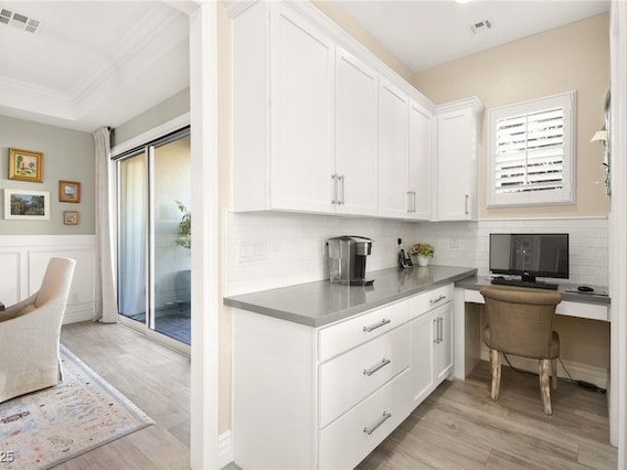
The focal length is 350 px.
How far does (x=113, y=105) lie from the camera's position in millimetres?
3836

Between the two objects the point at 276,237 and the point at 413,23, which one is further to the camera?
the point at 413,23

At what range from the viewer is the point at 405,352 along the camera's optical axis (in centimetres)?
216

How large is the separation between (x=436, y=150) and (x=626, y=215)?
104 inches

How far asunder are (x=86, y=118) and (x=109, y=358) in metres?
2.92

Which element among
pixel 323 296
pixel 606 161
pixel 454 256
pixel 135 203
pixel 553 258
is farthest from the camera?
pixel 135 203

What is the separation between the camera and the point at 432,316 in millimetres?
2547

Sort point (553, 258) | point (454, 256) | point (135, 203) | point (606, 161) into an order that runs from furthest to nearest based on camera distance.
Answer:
1. point (135, 203)
2. point (454, 256)
3. point (553, 258)
4. point (606, 161)

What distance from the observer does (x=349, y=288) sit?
2229 millimetres

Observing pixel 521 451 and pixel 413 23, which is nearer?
pixel 521 451

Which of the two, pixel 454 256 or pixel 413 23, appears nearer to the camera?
pixel 413 23

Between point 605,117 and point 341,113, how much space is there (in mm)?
1988

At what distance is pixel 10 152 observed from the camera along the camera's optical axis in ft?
13.4

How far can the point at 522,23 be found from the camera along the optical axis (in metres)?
3.02

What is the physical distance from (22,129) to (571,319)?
626 cm

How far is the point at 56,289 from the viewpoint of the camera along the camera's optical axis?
2731mm

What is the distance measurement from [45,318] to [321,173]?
2407 millimetres

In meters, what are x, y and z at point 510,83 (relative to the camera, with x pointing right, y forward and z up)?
(1.85, 3.31, 1.42)

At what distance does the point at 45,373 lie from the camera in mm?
2679

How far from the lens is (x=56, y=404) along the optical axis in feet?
8.14

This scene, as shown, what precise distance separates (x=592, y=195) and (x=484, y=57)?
1.63 meters

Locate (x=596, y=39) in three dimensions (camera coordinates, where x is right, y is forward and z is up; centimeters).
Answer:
(232, 291, 161)

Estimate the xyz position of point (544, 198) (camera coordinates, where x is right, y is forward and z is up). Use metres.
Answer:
(2.04, 3.12, 0.33)
